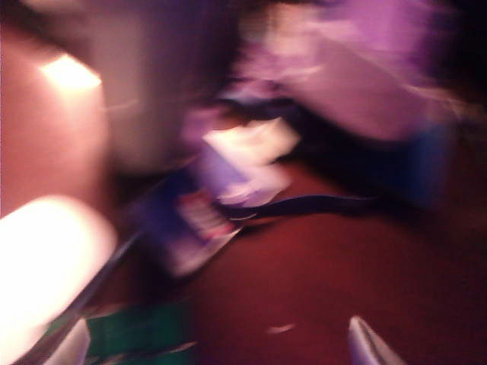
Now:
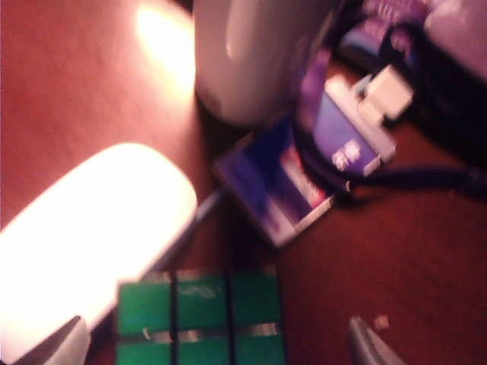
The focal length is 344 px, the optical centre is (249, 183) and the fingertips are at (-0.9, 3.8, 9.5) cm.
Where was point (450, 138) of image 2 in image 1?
[332, 169]
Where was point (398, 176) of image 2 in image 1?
[288, 205]
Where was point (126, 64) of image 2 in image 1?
[43, 128]
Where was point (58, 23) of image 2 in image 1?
out of view
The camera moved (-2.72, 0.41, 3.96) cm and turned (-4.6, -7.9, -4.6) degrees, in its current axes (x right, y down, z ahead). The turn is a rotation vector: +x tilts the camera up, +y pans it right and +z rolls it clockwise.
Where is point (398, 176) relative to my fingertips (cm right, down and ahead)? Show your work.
Same point in image 1: (288, 205)
Lens distortion: small
With the camera's turn undone = (288, 205) rotated by (4.6, 7.9, 4.6) degrees = (336, 183)
Shift in x = 336 - 398 = -62 px
Pixels from centre = 336 - 249 = 87 px
Depth = (focal length * move right - pixels from centre * move ahead) / shift = (344 * (-2.72) - 87 * 3.96) / (-62) = (-935.68 - 344.52) / (-62) = -1280.2 / (-62) = 20.6 cm
Right of the camera = (x - centre x) * depth / focal length = (398 - 249) * 20.6 / 344 = 8.9 cm
Down from the camera = (y - centre y) * depth / focal length = (176 - 183) * 20.6 / 344 = -0.4 cm
From the fingertips = (right, down, depth) - fingertips = (8.9, -0.4, 20.6) - (-0.9, 3.8, 9.5) = (9.8, -4.2, 11.1) cm
If I closed now, would that point be between the fingertips? no
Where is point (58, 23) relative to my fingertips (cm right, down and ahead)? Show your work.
Same point in image 1: out of view, so can't triangulate
Estimated depth ≈ 21.0 cm
Right of the camera = (x - centre x) * depth / focal length = (58 - 249) * 21.0 / 344 = -11.7 cm
Down from the camera = (y - centre y) * depth / focal length = (23 - 183) * 21.0 / 344 = -9.8 cm
From the fingertips = (right, down, depth) - fingertips = (-11.7, -9.8, 21.0) - (-0.9, 3.8, 9.5) = (-10.8, -13.6, 11.5) cm
If I closed now, would that point be between the fingertips? no
